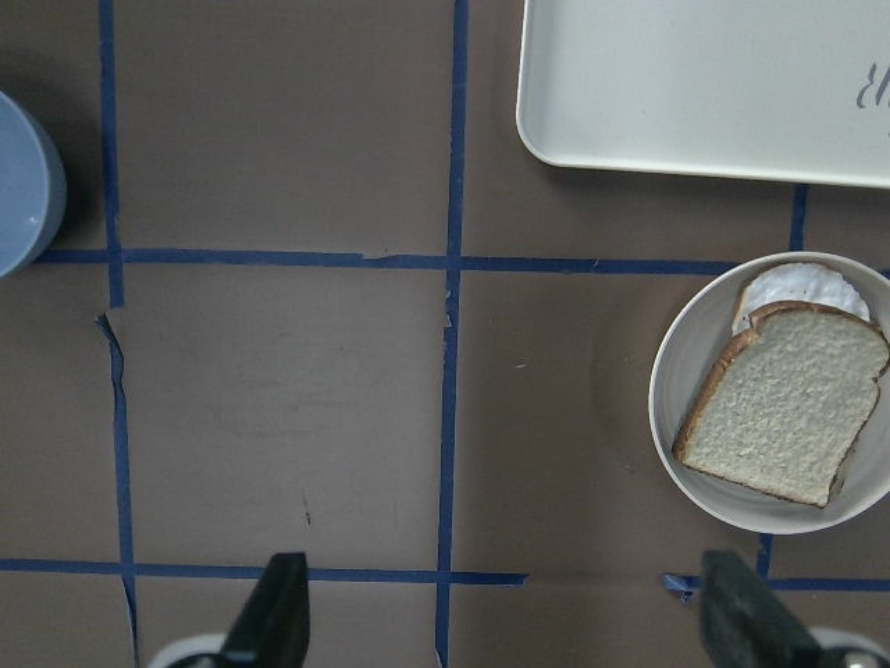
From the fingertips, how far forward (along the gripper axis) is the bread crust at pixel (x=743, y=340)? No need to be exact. About 25 cm.
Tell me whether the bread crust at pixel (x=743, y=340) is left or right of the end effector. Right.
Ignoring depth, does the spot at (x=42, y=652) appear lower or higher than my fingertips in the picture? Lower.
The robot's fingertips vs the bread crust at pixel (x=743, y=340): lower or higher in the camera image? Lower.
